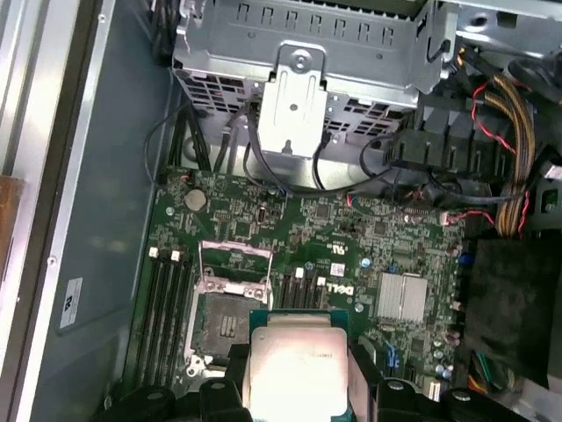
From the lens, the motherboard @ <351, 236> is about 339 mm away.
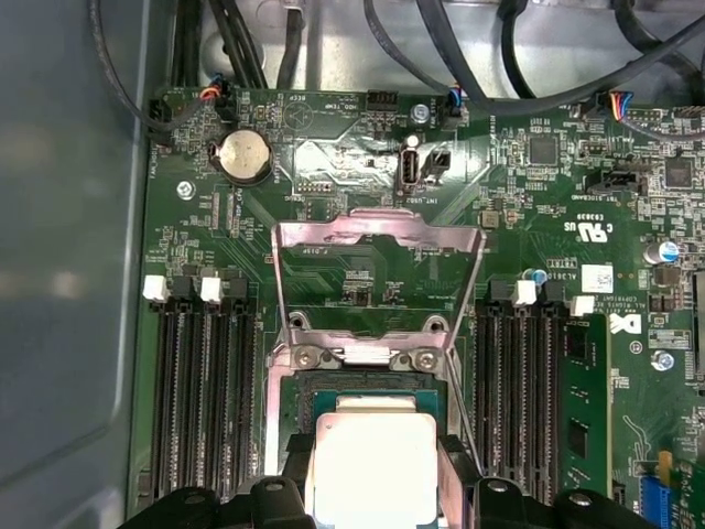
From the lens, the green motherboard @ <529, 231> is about 179 mm away.
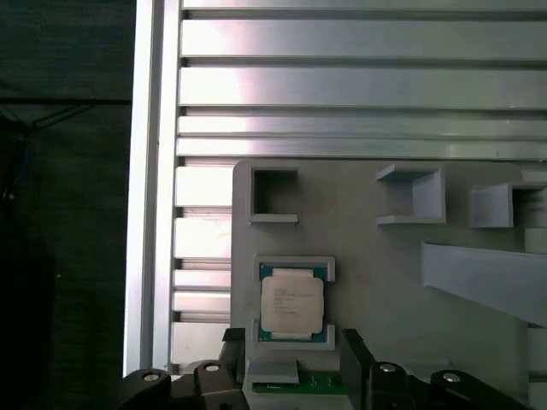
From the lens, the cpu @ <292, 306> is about 234 mm away.
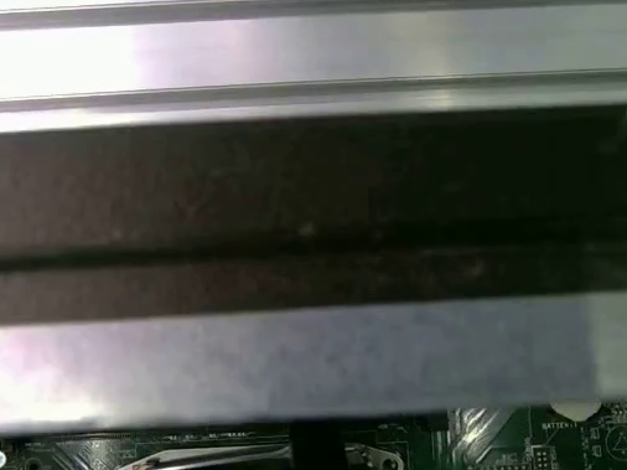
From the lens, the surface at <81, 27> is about 209 mm away.
